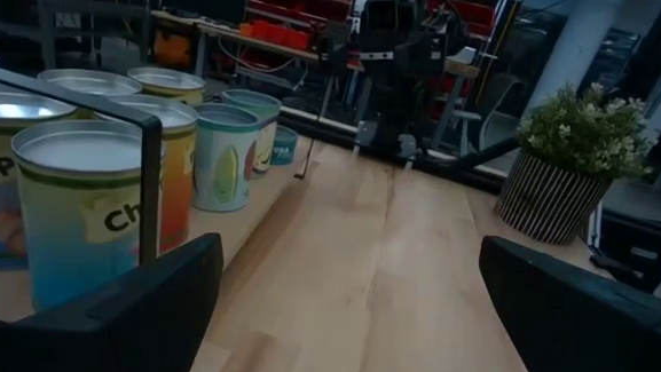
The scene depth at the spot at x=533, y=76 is 3.87m.
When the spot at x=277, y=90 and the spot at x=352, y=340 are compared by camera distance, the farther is the spot at x=277, y=90.
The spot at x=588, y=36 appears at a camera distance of 3.68m.
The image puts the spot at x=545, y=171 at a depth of 0.55m.
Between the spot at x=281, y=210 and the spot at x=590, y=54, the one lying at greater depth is the spot at x=590, y=54.
